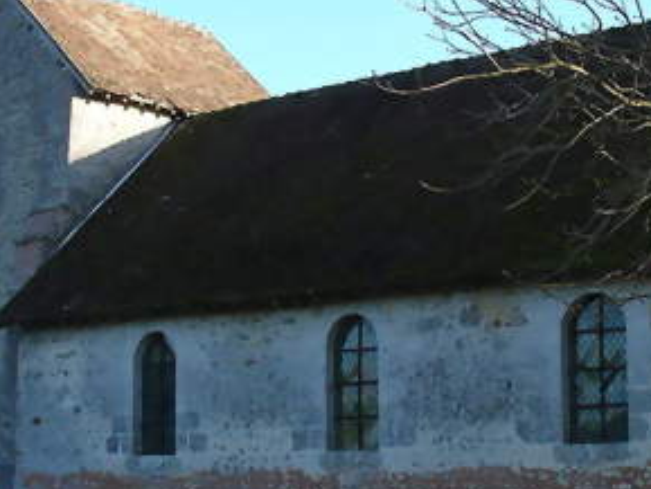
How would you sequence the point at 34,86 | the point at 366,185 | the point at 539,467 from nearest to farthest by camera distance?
the point at 539,467, the point at 366,185, the point at 34,86

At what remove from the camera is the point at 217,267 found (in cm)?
2084

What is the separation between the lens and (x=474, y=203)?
1843 cm

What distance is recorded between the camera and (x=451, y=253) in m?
17.7

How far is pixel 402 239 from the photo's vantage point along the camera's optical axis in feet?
61.2

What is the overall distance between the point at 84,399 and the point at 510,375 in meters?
8.20

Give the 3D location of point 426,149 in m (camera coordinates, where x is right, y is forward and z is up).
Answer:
(1.55, 20.56, 1.45)

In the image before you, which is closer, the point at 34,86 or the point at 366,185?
the point at 366,185

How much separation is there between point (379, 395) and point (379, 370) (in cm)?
34

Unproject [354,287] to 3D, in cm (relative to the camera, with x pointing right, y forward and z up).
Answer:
(40, 1829, -58)

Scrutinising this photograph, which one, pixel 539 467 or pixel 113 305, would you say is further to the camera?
pixel 113 305

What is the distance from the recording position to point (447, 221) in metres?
18.4

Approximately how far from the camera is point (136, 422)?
70.5ft

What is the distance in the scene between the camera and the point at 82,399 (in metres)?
22.3

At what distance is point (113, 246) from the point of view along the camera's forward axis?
2342 centimetres

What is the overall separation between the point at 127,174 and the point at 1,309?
370 cm

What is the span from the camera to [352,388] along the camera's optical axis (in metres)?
18.9

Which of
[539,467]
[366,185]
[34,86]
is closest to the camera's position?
[539,467]

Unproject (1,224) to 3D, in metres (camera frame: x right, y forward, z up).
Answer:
(-6.10, 26.06, 0.38)

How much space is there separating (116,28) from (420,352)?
13.3 meters

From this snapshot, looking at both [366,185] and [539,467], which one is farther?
[366,185]

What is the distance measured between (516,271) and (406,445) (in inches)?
119

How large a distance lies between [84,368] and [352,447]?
5580 millimetres
